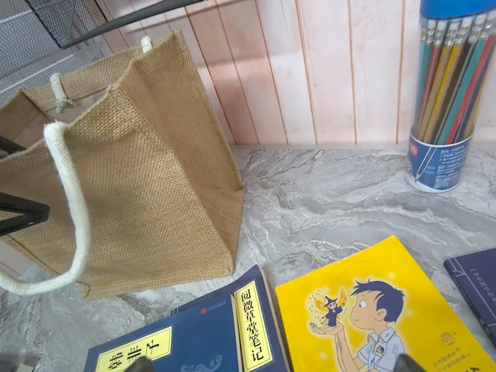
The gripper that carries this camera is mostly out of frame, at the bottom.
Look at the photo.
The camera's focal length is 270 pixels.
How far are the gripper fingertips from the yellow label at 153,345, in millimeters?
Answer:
about 262 mm
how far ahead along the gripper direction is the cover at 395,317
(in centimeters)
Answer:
about 11.9 cm
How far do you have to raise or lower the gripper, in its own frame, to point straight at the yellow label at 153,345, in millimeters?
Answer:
166 mm down
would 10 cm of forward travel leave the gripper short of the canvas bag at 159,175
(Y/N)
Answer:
Y
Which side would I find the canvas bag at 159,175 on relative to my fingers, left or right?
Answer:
left
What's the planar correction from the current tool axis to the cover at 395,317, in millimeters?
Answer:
107 mm right, 95 mm down
